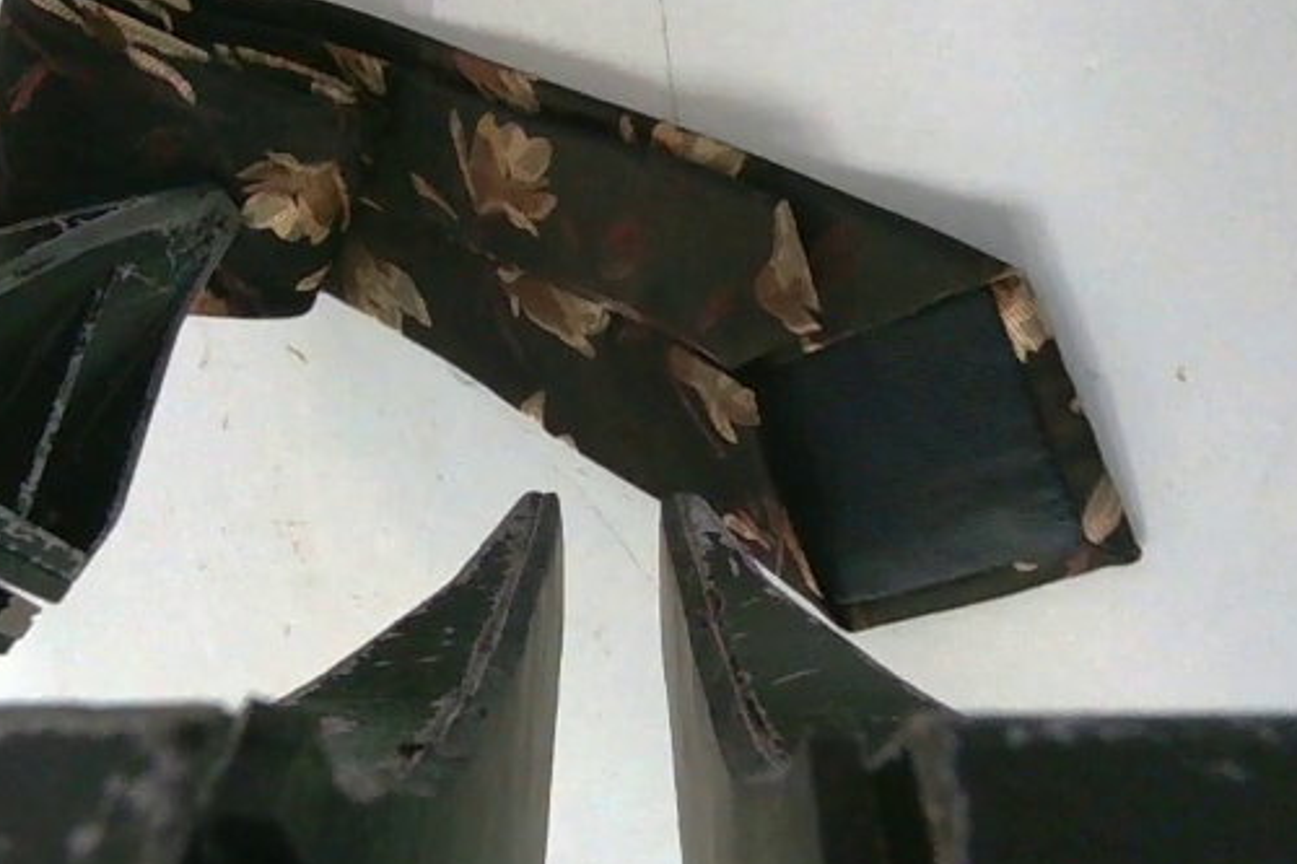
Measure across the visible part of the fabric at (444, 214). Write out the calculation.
Physical size: about 22.8 cm
Edge pixels: (4, 6), (1132, 540)
Size in pixels = sqrt((1132 - 4)^2 + (540 - 6)^2) = 1248 px
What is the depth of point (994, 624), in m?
0.218
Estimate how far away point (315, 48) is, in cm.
25.2
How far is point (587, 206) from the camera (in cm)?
23.0
